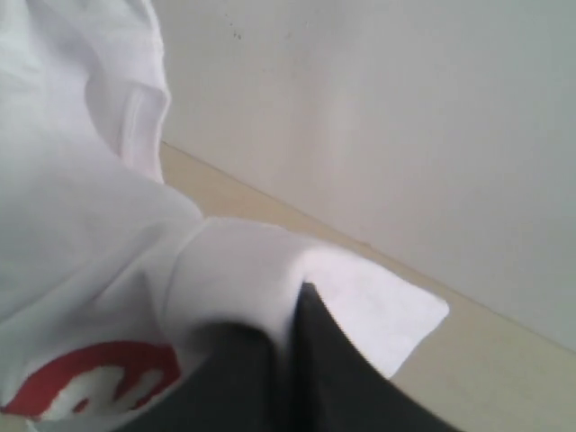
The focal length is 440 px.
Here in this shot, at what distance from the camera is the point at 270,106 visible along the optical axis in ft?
2.496

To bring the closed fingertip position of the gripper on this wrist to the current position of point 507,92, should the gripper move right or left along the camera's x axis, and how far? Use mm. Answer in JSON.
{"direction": "right", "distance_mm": 255}

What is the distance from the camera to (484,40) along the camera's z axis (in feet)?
1.634

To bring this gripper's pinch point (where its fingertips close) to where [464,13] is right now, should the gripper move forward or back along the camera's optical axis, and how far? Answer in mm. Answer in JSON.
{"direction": "forward", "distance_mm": 375}

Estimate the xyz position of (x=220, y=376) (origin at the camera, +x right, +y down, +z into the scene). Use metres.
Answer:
(-0.011, 0.030, 0.074)

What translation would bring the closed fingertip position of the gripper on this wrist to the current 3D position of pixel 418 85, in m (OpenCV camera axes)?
(0.171, -0.177, 0.456)

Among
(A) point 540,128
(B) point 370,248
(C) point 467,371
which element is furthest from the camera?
(B) point 370,248

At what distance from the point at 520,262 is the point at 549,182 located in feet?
0.485

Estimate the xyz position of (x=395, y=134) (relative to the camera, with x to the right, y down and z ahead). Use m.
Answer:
(0.157, -0.090, 0.641)

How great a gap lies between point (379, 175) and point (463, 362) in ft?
0.978

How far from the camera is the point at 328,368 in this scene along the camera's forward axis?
0.252ft

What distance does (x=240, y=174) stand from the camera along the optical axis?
92.8 centimetres

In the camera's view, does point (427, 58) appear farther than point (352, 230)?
No

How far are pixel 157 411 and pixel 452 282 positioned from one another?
2.465 feet

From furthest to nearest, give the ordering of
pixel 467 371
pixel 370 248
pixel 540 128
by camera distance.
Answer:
1. pixel 370 248
2. pixel 467 371
3. pixel 540 128

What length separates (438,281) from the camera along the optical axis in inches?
29.66

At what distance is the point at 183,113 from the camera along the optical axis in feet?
3.037

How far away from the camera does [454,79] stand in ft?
1.787

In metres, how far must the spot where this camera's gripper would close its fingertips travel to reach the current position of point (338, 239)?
0.696

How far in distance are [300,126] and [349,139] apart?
0.094 meters

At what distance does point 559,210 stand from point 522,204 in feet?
0.138

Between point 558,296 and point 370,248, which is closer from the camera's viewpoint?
point 558,296

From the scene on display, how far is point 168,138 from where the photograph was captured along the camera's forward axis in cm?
100.8

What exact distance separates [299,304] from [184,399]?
4.0 centimetres

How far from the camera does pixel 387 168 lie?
68.7cm

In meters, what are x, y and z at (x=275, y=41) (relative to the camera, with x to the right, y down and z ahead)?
(-0.017, -0.235, 0.673)

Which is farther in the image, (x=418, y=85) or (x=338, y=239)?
(x=338, y=239)
